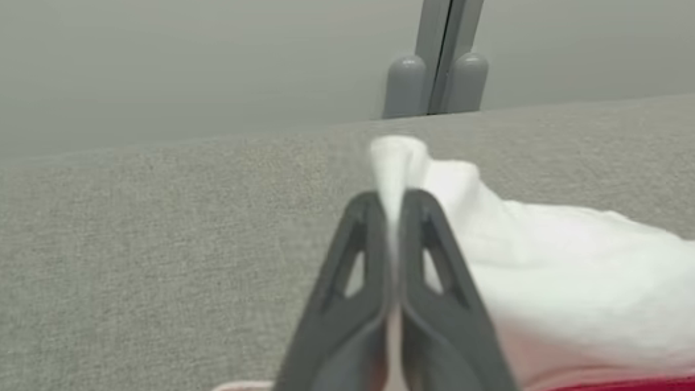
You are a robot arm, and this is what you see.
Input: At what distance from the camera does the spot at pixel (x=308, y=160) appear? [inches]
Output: Approx. 13.1 in.
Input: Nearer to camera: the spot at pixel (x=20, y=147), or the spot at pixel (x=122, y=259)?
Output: The spot at pixel (x=122, y=259).
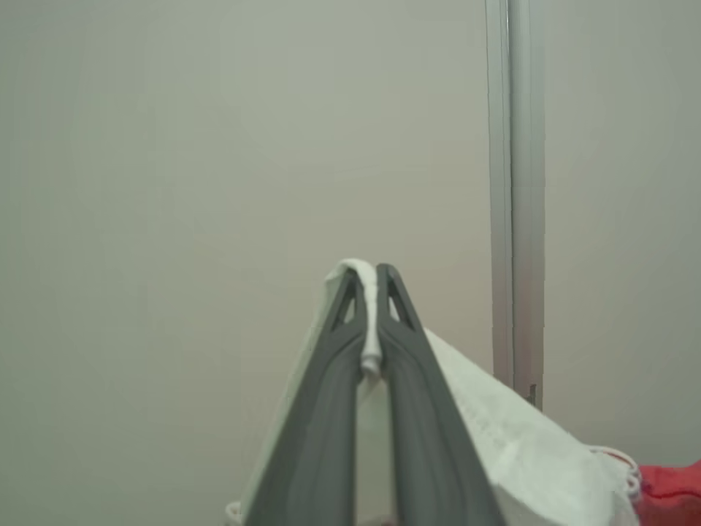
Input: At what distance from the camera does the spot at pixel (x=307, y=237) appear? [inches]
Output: Approx. 15.0 in.
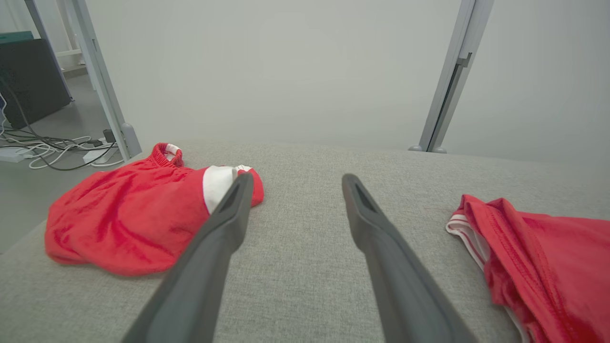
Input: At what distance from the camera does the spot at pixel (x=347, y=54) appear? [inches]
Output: Approx. 23.6 in.
